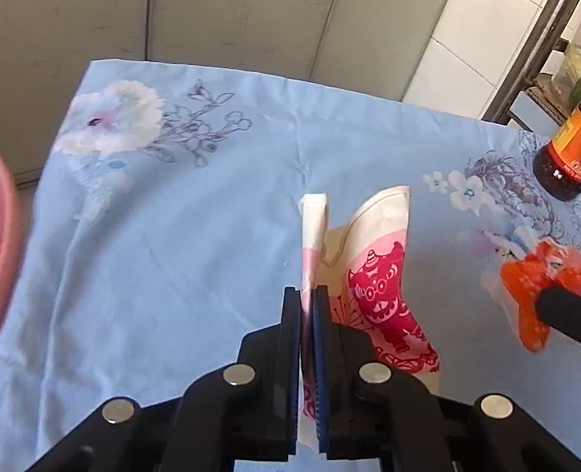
[request] Estimate the distance from the camera to the blue floral tablecloth @ (183, 227).
(1) 11 cm
(2) 22 cm
(3) 93 cm
(4) 45 cm
[reply] 2
[request] How much further from the lens than the spot at pixel (211, 123) is the spot at pixel (462, 24)?
(1) 28 cm
(2) 58 cm
[reply] 2
[request] The spot at pixel (578, 275) or the spot at pixel (149, 33): which one is farther away from the camera?
(1) the spot at pixel (149, 33)
(2) the spot at pixel (578, 275)
[reply] 1
[request] What distance separates the spot at pixel (128, 327) from the camera?
(1) 30 cm
(2) 17 cm
[reply] 2
[request] The spot at pixel (111, 300) — depth?
(1) 11 cm
(2) 18 cm
(3) 48 cm
(4) 29 cm
[reply] 2
[request] Distance of the spot at pixel (143, 204) from the lens?
(1) 22 cm
(2) 38 cm
[reply] 1
[request] How far is the blue floral tablecloth @ (183, 227) away from the spot at pixel (128, 327)?
(1) 12 cm
(2) 7 cm
(3) 21 cm
[reply] 2
